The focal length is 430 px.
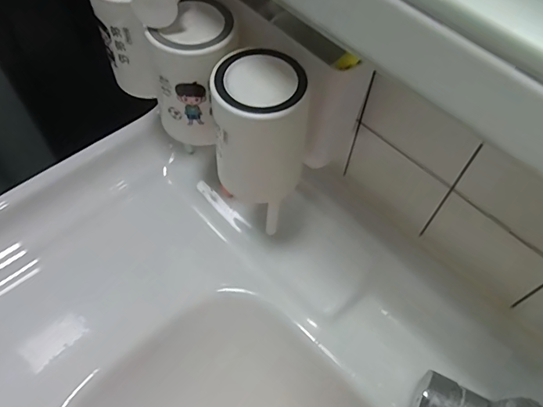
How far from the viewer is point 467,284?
0.436 m

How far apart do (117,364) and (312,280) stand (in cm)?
23.1

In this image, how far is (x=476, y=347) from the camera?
0.426 meters

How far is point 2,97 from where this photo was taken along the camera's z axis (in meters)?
0.623

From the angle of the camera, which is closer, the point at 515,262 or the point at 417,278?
the point at 515,262

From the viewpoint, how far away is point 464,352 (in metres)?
0.433

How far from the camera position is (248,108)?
0.924 feet

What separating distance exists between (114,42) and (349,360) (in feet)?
1.324

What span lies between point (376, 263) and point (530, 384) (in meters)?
0.176

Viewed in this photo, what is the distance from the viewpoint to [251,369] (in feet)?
1.658

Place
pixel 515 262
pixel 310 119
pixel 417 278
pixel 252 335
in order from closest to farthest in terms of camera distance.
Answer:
pixel 310 119, pixel 515 262, pixel 417 278, pixel 252 335

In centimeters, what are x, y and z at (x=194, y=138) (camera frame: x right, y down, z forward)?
(-6.8, -5.7, 38.1)

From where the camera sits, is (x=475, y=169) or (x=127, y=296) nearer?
(x=475, y=169)

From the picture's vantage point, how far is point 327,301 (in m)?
0.492

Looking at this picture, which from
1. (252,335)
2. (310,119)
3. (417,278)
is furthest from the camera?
(252,335)

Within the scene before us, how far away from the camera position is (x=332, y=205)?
47.9 cm

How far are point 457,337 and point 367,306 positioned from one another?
9.4 cm

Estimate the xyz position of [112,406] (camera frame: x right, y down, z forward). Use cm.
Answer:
(-17.1, 21.7, 46.5)

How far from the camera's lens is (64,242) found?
490mm

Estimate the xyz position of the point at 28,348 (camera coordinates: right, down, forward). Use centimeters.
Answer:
(-25.2, 15.0, 45.2)

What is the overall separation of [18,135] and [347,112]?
22.92 inches

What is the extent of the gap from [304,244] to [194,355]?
179 mm

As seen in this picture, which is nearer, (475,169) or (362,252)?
(475,169)
